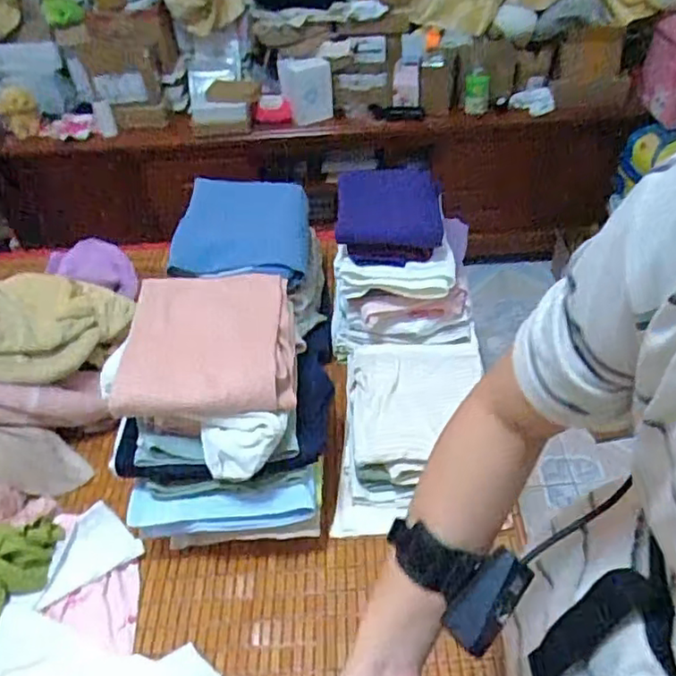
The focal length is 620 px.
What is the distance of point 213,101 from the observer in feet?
5.528

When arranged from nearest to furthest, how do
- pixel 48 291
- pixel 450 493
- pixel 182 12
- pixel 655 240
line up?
pixel 655 240 → pixel 450 493 → pixel 48 291 → pixel 182 12

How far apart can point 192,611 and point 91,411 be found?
37.8 centimetres

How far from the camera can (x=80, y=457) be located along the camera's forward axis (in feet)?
3.471

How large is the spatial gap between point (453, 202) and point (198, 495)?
52.70 inches

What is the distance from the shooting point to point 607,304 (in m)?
0.294

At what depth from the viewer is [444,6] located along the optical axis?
1.743 metres

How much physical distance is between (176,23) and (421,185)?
3.496 ft

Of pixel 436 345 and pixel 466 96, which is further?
pixel 466 96

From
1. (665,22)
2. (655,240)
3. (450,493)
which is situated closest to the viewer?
(655,240)

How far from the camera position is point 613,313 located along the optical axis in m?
0.290

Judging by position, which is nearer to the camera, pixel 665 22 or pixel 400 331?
pixel 400 331

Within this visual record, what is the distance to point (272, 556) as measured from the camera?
91.7cm

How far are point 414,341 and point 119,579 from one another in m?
0.605

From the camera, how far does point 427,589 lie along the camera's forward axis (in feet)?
1.516

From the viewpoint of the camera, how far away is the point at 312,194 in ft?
6.777

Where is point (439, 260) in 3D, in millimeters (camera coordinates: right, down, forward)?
(179, -136, 1075)

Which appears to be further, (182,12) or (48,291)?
(182,12)

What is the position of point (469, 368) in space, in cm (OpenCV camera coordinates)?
(22.2, 5.2, 103.7)

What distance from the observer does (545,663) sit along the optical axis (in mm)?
497

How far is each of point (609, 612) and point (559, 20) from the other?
163.6 cm

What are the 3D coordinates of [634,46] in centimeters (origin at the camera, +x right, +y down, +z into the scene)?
(79.6, -78.2, 159.5)

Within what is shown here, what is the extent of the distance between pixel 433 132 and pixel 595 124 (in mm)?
461
